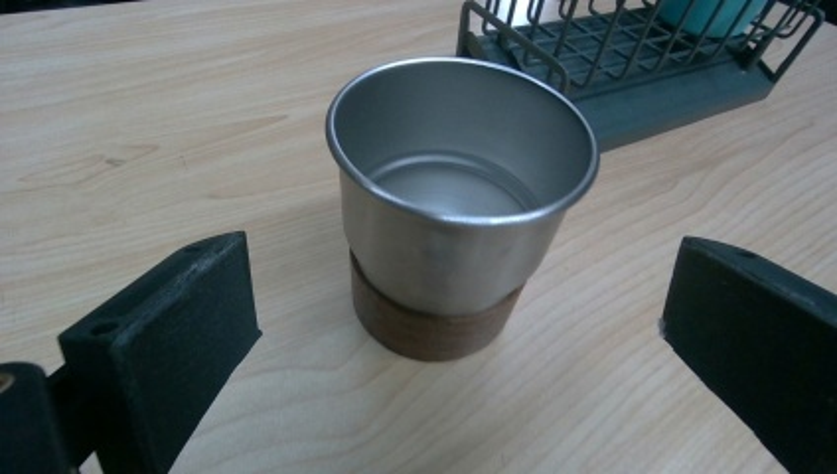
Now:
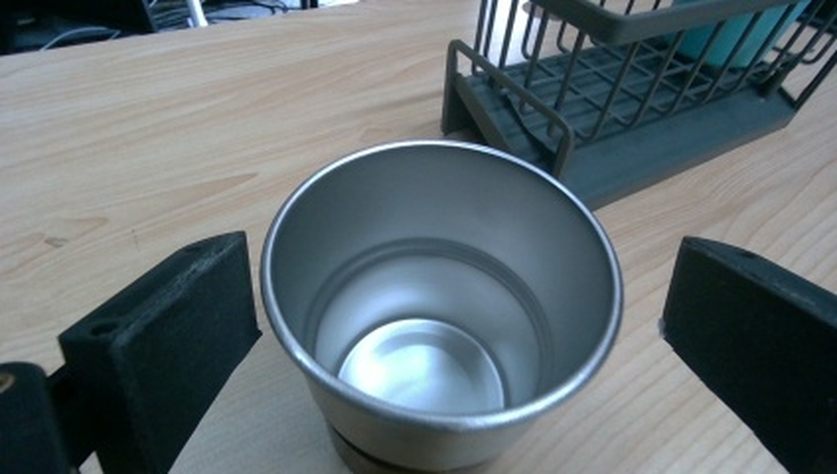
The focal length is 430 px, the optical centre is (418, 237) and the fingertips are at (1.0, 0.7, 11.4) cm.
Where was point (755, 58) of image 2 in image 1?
[731, 28]
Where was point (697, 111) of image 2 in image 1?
[684, 77]
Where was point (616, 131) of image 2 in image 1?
[609, 88]
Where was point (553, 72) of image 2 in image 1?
[554, 34]
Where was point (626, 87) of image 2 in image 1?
[617, 49]
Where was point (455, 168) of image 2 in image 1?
[472, 84]
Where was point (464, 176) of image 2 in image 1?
[479, 91]
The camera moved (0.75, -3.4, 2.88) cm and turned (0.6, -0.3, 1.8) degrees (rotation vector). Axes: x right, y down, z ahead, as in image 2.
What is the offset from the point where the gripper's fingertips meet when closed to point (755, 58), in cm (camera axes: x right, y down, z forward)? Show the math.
Same point in image 1: (731, 28)
Lens distortion: small
Without the rotation = (731, 28) rotated by (-0.6, 0.3, -1.8) degrees = (726, 23)
Parallax in y = 23 − 58 = -35 px
Pixels from centre = 23 − 237 = -214 px
Depth = (focal length × move down − pixels from centre × move ahead) / parallax = (430 × (-3.4) − (-214) × 2.88) / (-35) = (-1462 − (-616.32)) / (-35) = -845.68 / (-35) = 24.2 cm
Right of the camera ≈ 19.2 cm
Down from the camera ≈ -10.2 cm
Offset = (right, down, depth) − fingertips = (19.2, -10.2, 24.2) − (1.0, 0.7, 11.4) = (18.2, -10.9, 12.8) cm
Between the fingers? no
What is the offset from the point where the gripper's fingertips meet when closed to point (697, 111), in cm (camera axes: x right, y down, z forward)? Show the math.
Same point in image 1: (684, 77)
Lens distortion: small
Without the rotation = (684, 77) rotated by (-0.6, 0.3, -1.8) degrees = (681, 73)
Parallax in y = 73 − 111 = -38 px
Pixels from centre = 73 − 237 = -164 px
Depth = (focal length × move down − pixels from centre × move ahead) / parallax = (430 × (-3.4) − (-164) × 2.88) / (-38) = (-1462 − (-472.32)) / (-38) = -989.68 / (-38) = 26.0 cm
Right of the camera ≈ 17.1 cm
Down from the camera ≈ -7.7 cm
Offset = (right, down, depth) − fingertips = (17.1, -7.7, 26.0) − (1.0, 0.7, 11.4) = (16.1, -8.4, 14.6) cm
Between the fingers? no
